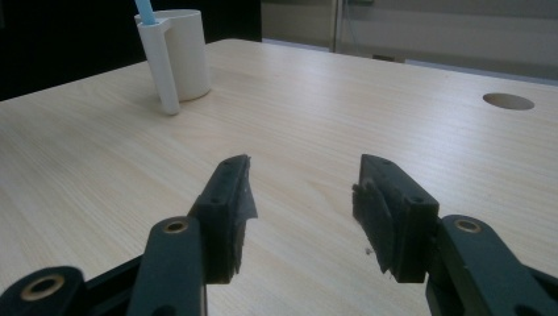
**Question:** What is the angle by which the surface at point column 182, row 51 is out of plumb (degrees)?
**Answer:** 2 deg.

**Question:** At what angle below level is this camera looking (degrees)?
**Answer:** 35 deg.

